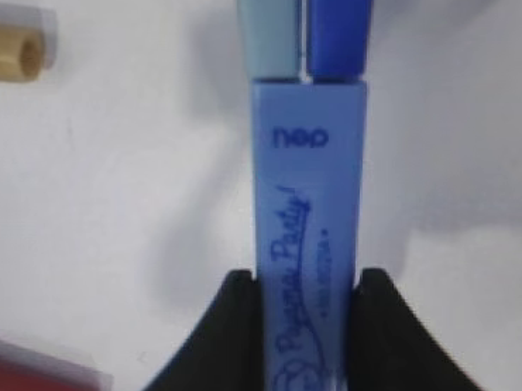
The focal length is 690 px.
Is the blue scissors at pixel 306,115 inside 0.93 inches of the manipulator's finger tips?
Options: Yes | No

No

